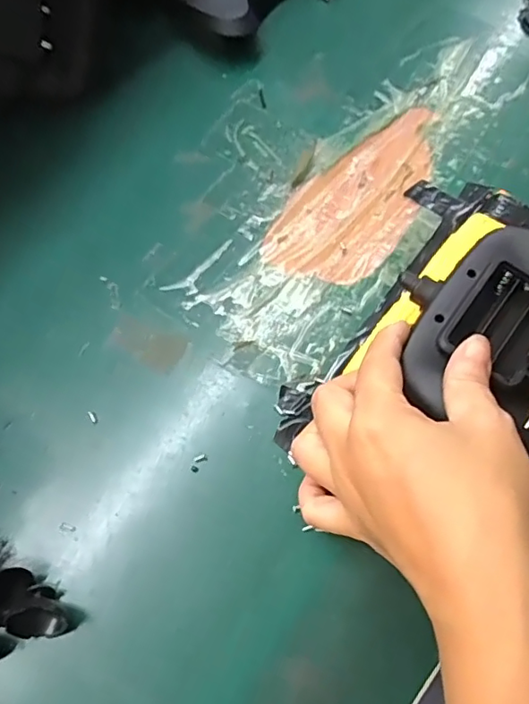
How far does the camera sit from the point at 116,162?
1.312ft

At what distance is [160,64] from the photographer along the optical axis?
0.428 meters

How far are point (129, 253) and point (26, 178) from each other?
3.74 inches

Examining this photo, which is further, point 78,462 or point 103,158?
point 103,158

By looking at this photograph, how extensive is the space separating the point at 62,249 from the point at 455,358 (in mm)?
251

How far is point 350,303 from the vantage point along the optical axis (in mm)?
328

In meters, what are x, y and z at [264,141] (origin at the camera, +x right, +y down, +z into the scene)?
(0.002, -0.128, 0.395)

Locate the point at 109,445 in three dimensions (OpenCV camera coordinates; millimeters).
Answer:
(-82, 53, 295)

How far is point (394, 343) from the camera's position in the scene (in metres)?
0.247

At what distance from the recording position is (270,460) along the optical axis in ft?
0.928

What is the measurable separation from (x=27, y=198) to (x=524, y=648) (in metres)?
0.380

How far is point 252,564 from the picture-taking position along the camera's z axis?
25.9 cm

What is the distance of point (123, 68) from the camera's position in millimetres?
422

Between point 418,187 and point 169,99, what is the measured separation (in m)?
0.178

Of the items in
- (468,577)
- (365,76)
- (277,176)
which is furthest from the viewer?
(365,76)

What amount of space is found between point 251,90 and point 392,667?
0.373 metres

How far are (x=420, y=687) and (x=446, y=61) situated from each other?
1.302ft

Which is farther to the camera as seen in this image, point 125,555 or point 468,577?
point 125,555

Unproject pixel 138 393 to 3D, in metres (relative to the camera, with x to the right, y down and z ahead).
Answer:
(-0.069, 0.027, 0.309)

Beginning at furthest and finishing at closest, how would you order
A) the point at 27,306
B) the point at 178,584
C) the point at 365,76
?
the point at 365,76
the point at 27,306
the point at 178,584

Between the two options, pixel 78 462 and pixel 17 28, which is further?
pixel 17 28

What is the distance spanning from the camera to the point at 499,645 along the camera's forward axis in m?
0.155

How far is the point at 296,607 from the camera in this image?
246 millimetres
